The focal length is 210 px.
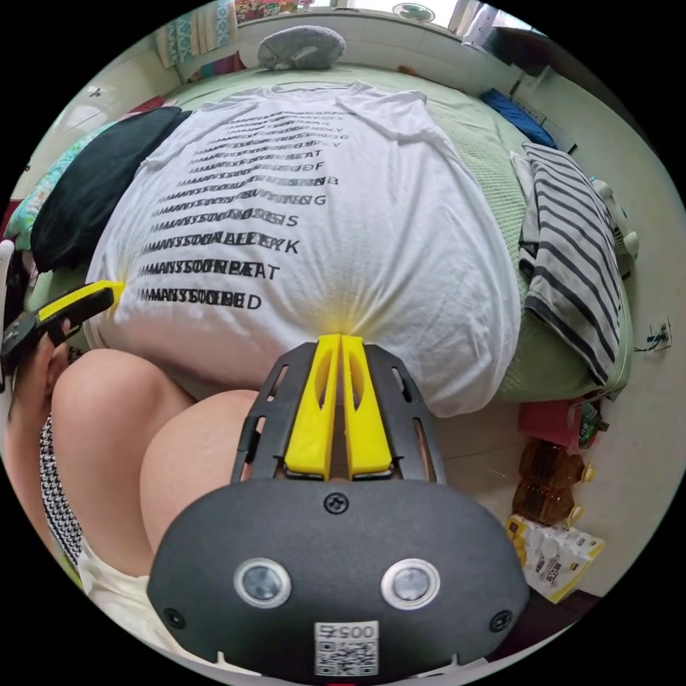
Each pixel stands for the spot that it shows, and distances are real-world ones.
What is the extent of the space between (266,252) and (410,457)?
17.8 centimetres

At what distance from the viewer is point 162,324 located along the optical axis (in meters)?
0.170

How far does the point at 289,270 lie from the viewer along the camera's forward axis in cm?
16.3

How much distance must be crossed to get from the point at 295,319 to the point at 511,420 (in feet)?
3.217

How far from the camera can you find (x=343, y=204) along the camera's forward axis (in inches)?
6.70

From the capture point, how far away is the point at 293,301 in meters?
0.164

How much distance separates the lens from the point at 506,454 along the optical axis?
0.645 m

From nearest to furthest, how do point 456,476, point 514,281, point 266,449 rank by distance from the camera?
point 266,449
point 514,281
point 456,476

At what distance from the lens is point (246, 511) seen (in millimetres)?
40

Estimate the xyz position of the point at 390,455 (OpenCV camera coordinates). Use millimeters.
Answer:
(16, 37, 61)

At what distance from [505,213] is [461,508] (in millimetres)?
324

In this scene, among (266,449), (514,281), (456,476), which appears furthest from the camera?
(456,476)

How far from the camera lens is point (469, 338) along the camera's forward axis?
169 mm

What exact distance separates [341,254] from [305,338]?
0.251 ft

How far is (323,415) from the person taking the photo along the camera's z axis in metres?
0.074

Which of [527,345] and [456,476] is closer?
[527,345]

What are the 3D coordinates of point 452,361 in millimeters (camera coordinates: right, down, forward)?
(103, 17, 177)

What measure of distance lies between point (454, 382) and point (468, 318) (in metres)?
0.065

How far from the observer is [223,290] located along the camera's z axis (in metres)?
0.162

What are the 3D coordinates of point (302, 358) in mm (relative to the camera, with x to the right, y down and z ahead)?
(-20, 7, 100)

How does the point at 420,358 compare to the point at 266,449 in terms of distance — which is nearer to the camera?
the point at 266,449

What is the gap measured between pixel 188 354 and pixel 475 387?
1.013 ft
